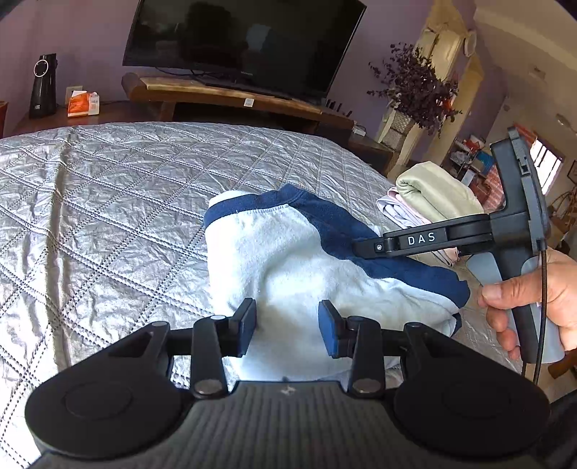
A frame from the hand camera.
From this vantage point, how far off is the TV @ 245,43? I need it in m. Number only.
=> 0.90
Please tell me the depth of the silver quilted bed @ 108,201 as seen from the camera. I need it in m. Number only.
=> 0.22
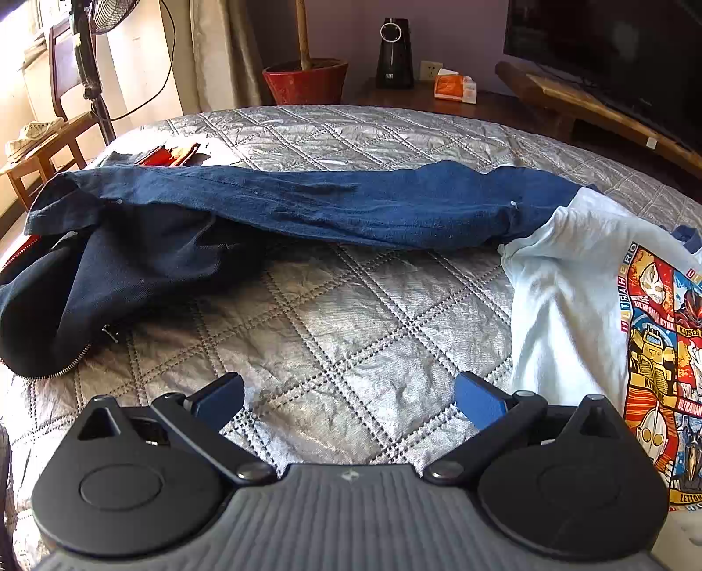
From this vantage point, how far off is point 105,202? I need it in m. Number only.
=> 0.20
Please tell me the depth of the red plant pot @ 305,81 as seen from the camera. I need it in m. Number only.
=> 0.75
